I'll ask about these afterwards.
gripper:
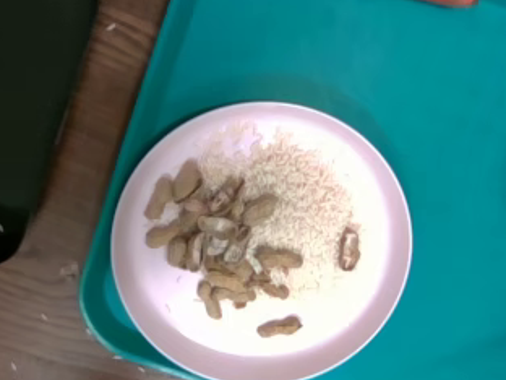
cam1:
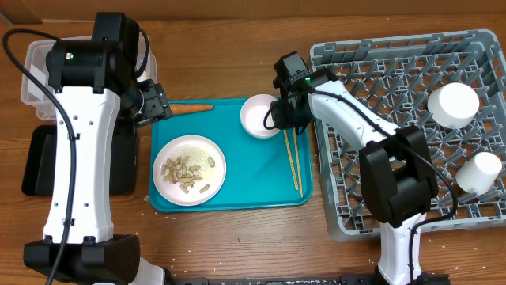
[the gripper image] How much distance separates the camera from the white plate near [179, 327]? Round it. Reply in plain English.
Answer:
35cm.
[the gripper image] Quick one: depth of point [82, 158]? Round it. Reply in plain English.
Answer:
Estimated at 33cm.
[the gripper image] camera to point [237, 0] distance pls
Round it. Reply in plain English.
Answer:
It's 32cm away.
